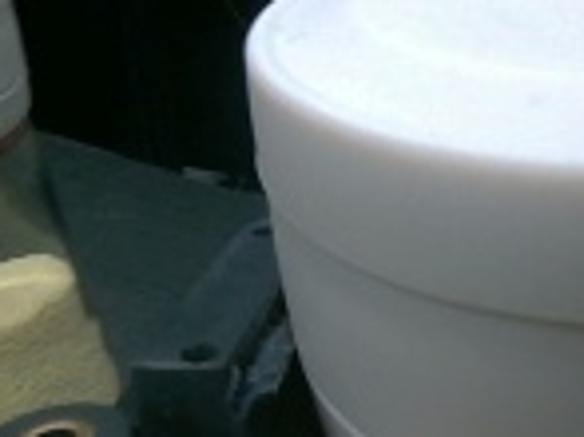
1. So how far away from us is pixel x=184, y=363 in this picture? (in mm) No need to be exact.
76 mm
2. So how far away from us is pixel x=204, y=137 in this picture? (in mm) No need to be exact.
1702 mm
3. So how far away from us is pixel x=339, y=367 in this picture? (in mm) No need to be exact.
67 mm
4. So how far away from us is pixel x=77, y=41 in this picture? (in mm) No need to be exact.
1536 mm
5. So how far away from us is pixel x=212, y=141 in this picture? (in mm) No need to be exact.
1713 mm
